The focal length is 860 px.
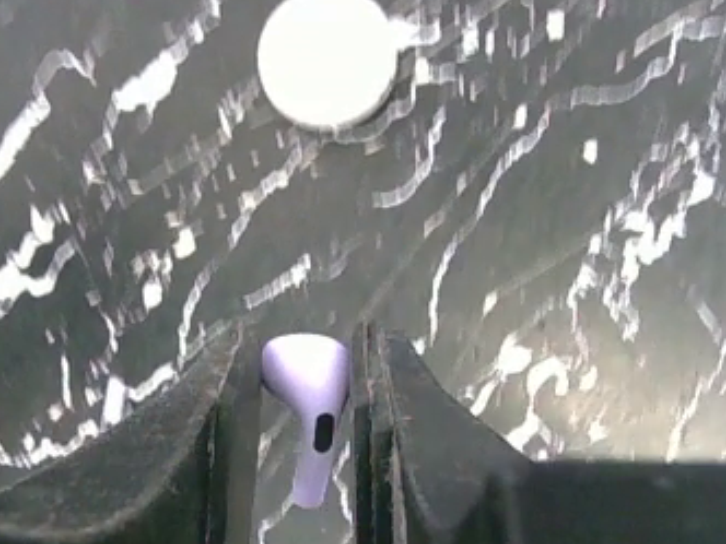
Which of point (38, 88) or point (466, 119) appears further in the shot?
point (38, 88)

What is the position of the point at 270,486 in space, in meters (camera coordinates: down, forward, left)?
(0.071, 0.289, 0.031)

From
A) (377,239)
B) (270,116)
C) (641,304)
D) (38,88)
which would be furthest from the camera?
(38,88)

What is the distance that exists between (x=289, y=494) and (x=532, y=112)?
6.03 inches

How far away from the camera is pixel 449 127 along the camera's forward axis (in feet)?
0.99

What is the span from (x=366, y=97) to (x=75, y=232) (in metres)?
0.12

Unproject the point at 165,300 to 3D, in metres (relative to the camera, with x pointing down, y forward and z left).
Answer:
(0.010, 0.313, 0.072)

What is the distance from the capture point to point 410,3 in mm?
316

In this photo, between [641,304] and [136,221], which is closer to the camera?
[641,304]

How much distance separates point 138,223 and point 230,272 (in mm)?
43

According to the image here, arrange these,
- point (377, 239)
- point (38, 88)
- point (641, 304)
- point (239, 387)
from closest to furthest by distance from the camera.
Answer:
point (239, 387)
point (641, 304)
point (377, 239)
point (38, 88)

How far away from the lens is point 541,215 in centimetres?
28.7

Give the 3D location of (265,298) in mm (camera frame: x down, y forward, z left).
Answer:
(9, 304, 34)

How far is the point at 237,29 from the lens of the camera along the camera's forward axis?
13.07 inches

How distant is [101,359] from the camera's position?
1.029ft

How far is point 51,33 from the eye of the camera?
0.35 meters

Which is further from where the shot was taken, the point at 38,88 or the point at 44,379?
the point at 38,88

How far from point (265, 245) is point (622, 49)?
142 millimetres

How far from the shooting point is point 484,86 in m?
0.30

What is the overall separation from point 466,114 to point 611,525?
276mm

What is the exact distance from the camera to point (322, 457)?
15.3cm

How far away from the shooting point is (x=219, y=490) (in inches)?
4.42

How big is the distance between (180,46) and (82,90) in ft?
0.15
